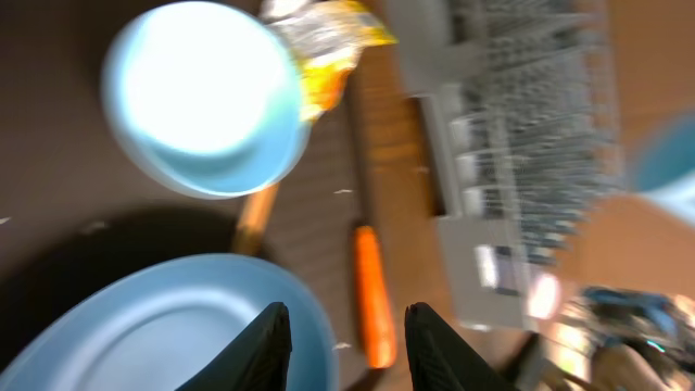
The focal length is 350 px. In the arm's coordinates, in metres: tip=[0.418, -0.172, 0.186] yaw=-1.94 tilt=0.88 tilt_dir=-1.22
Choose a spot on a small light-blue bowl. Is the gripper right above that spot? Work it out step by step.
Small light-blue bowl: at (201, 87)
Going straight down, the gripper lands at: (176, 267)
Gap right in the image: about 0.021 m
Gap up in the image: about 0.123 m
Image right, in the arm's axes = (cos(yaw), sin(yaw)) = (cos(-1.94), sin(-1.94)) = (-0.361, -0.933)
Image up, in the arm's axes = (-sin(yaw), cos(yaw)) = (0.933, -0.361)
Move = gap right * image right + gap up * image up = 0.021 * (-0.361, -0.933) + 0.123 * (0.933, -0.361) = (0.107, -0.064) m
Target = tip + move = (0.418, -0.172) + (0.107, -0.064) = (0.525, -0.236) m
Distance to move = sqrt(0.107^2 + (-0.064)^2) = 0.125 m
Lined up (within 0.02 m)? 0.125 >= 0.02, so no
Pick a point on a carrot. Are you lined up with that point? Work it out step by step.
Carrot: at (373, 297)
Going straight down, the gripper lands at: (176, 267)
Gap right in the image: about 0.186 m
Gap up in the image: about -0.045 m
Image right, in the arm's axes = (cos(yaw), sin(yaw)) = (cos(-1.94), sin(-1.94)) = (-0.361, -0.933)
Image up, in the arm's axes = (-sin(yaw), cos(yaw)) = (0.933, -0.361)
Move = gap right * image right + gap up * image up = 0.186 * (-0.361, -0.933) + (-0.045) * (0.933, -0.361) = (-0.109, -0.157) m
Target = tip + move = (0.418, -0.172) + (-0.109, -0.157) = (0.309, -0.329) m
Distance to move = sqrt((-0.109)^2 + (-0.157)^2) = 0.191 m
Lined up (within 0.02 m)? 0.191 >= 0.02, so no
